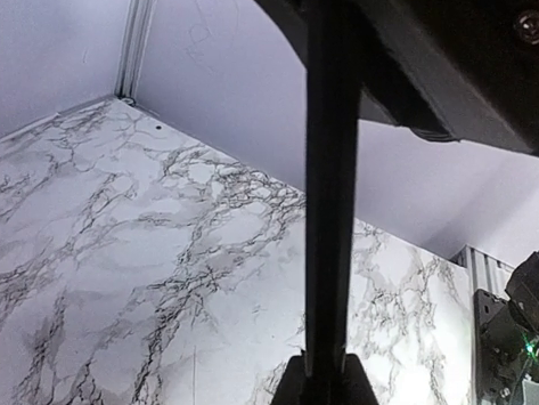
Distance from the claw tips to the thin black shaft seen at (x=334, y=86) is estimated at 0.07 m.
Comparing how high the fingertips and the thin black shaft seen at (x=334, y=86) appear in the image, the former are lower.
